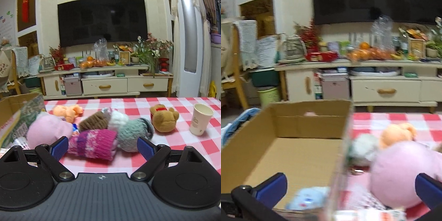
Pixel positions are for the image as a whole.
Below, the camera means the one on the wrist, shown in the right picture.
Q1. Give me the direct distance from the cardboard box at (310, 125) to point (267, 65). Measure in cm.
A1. 130.9cm

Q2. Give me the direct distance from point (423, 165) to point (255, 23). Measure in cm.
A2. 168.4cm

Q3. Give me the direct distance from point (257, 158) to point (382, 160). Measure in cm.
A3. 26.0cm

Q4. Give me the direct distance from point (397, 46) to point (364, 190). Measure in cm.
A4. 137.5cm

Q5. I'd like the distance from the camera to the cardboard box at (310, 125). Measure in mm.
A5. 449mm

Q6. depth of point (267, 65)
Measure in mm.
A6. 1587mm

